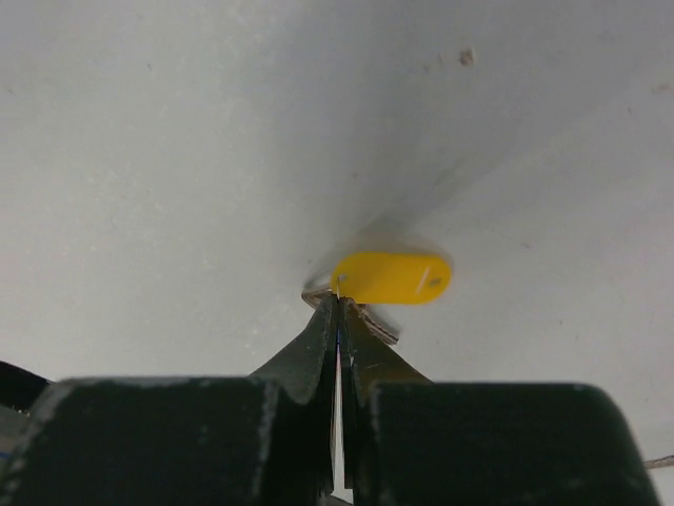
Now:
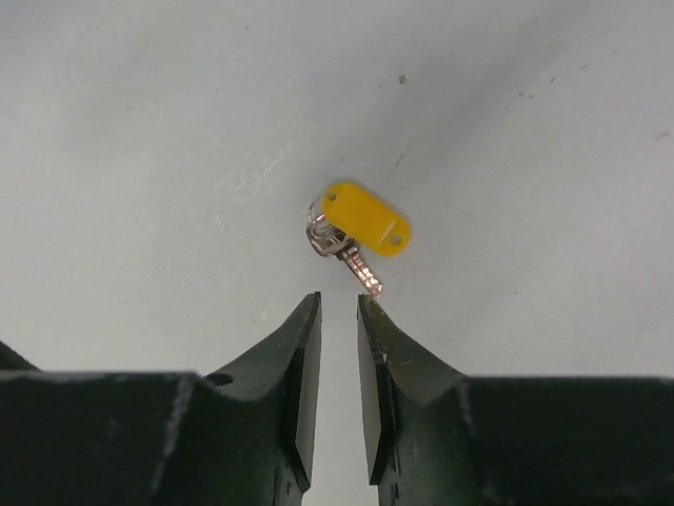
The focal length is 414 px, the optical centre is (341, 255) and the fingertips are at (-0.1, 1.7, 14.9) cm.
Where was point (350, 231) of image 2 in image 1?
[369, 297]
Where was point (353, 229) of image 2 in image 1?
[378, 293]
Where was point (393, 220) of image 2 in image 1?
[427, 266]
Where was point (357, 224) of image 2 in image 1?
[382, 286]
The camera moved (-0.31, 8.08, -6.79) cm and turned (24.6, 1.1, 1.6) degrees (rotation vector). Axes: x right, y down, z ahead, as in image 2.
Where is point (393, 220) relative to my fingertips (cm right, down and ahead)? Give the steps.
Same point in image 1: (427, 266)
Lens distortion: small
Without the rotation = (427, 266) rotated by (-24.6, -1.1, -1.6) degrees = (431, 455)
Disparity in y = 455 − 220 = 235 px
Pixels from centre = 455 − 255 = 200 px
Depth = (focal length × move down − pixels from centre × move ahead) / disparity = (414 × 8.08 − 200 × (-6.79)) / 235 = (3345.12 − (-1358)) / 235 = 4703.12 / 235 = 20.0 cm
Right of the camera = (x − centre x) × depth / focal length = (393 − 341) × 20.0 / 414 = 2.5 cm
Down from the camera = (y − centre y) × depth / focal length = (220 − 255) × 20.0 / 414 = -1.7 cm
Offset = (right, down, depth) − fingertips = (2.5, -1.7, 20.0) − (-0.1, 1.7, 14.9) = (2.6, -3.4, 5.1) cm
Is that point where the fingertips would close? no
